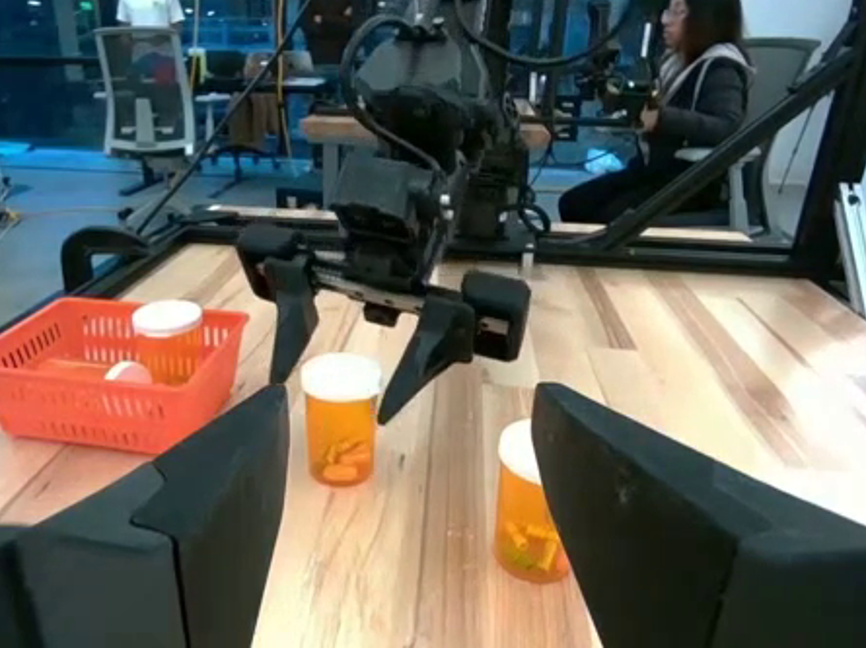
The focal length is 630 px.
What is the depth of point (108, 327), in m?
0.46
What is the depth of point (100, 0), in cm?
387.3
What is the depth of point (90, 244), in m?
0.68
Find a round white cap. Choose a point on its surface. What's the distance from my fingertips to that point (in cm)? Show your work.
Where the fingertips would meet: pixel (417, 415), depth ≈ 11.0 cm
Round white cap: pixel (516, 452), depth ≈ 28.6 cm
Ahead = object depth - fingertip depth = 28.6 - 11.0 = 17.6 cm
Right of the fingertips ≈ 6.1 cm
Down from the fingertips ≈ 4.8 cm
Total distance = √(ahead² + right² + down²) = √(17.6² + 6.1² + 4.8²) = 19.2 cm
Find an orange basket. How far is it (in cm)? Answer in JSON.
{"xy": [53, 405], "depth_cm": 37.6}
